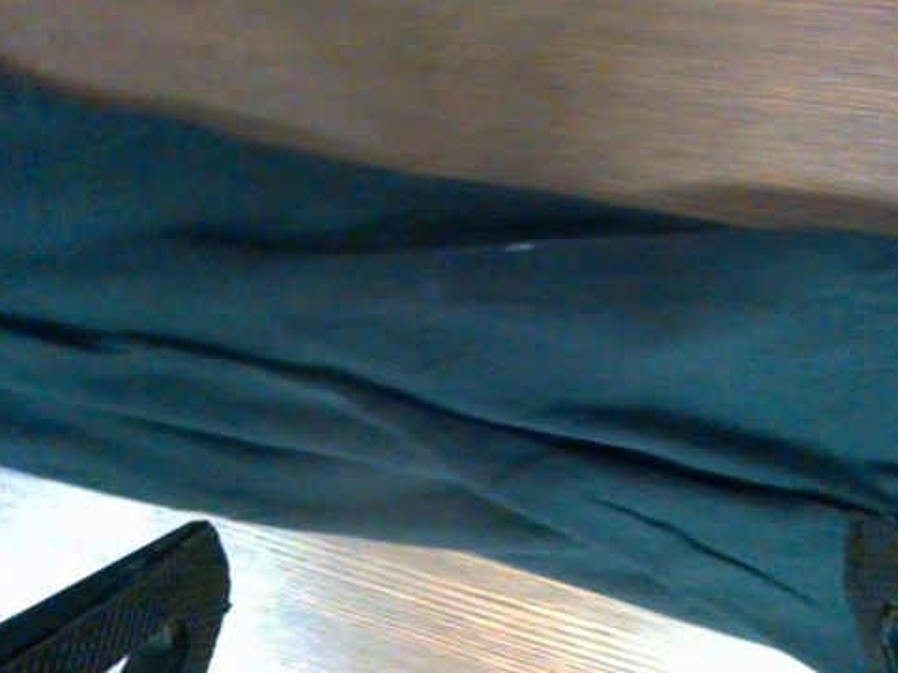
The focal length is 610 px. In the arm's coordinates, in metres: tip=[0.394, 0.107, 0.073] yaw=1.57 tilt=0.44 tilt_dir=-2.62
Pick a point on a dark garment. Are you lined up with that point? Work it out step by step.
Dark garment: at (601, 393)
Spot straight below the gripper: (580, 442)
Error right in the picture ≈ 0.006 m
Error up in the picture ≈ 0.014 m
Picture right, in the arm's axes = (cos(yaw), sin(yaw)) = (cos(1.57), sin(1.57)) = (0.001, 1.000)
Picture up, in the arm's axes = (-sin(yaw), cos(yaw)) = (-1.000, 0.001)
Move = error right × picture right + error up × picture up = 0.006 × (0.001, 1.000) + 0.014 × (-1.000, 0.001) = (-0.014, 0.006) m
New position = tip + move = (0.394, 0.107) + (-0.014, 0.006) = (0.380, 0.113) m
Length of the move = √((-0.014)² + 0.006²) = 0.015 m
Lined up (within 0.02 m)? 0.015 < 0.02, so yes
